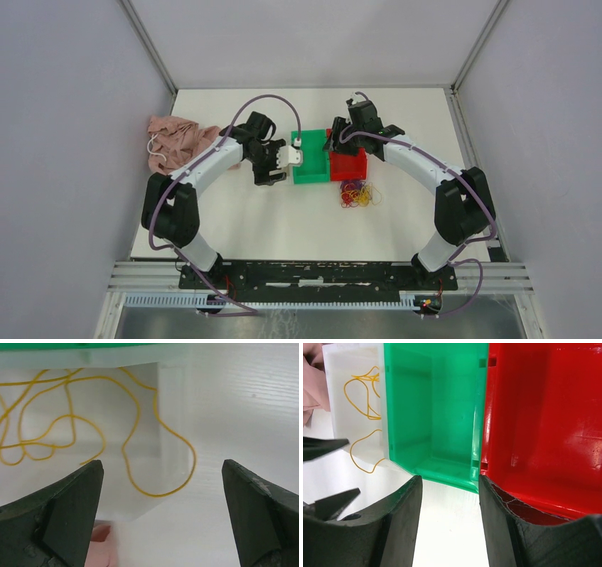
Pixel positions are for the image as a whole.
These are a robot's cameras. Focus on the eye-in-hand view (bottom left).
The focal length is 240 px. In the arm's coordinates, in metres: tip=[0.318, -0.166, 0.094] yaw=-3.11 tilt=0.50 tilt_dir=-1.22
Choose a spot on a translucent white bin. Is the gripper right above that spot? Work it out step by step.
Translucent white bin: pixel (170, 398)
Where the gripper would land: (177, 419)
Error right in the picture ≈ -0.006 m
Error up in the picture ≈ 0.019 m
Picture right, in the arm's axes = (cos(yaw), sin(yaw)) = (cos(-3.11), sin(-3.11)) = (-1.000, -0.032)
Picture up, in the arm's axes = (-sin(yaw), cos(yaw)) = (0.032, -1.000)
Move = error right × picture right + error up × picture up = -0.006 × (-1.000, -0.032) + 0.019 × (0.032, -1.000) = (0.007, -0.019) m
Goal = tip + move = (0.318, -0.166) + (0.007, -0.019) = (0.325, -0.185) m
Length of the move = √(0.007² + (-0.019)²) = 0.02025 m
Lined up (within 0.02 m)? 0.02025 ≥ 0.02, so no
